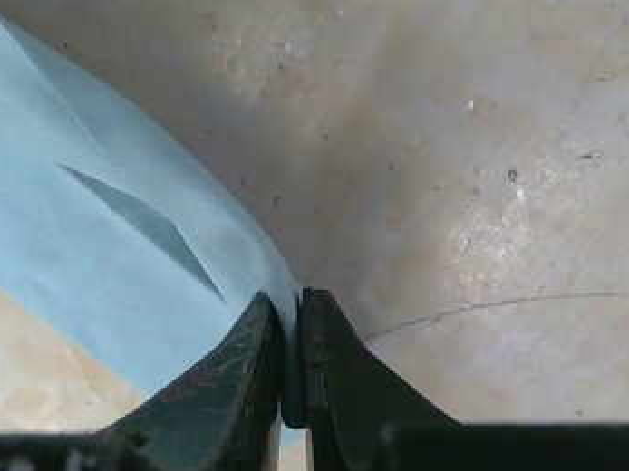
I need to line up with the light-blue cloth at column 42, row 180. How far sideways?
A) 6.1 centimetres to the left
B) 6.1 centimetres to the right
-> A
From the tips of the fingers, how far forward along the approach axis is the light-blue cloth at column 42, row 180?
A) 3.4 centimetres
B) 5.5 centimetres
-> A
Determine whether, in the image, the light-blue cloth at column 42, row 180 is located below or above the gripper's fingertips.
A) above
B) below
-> A
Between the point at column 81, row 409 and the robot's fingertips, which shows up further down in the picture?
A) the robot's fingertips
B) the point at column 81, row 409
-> B
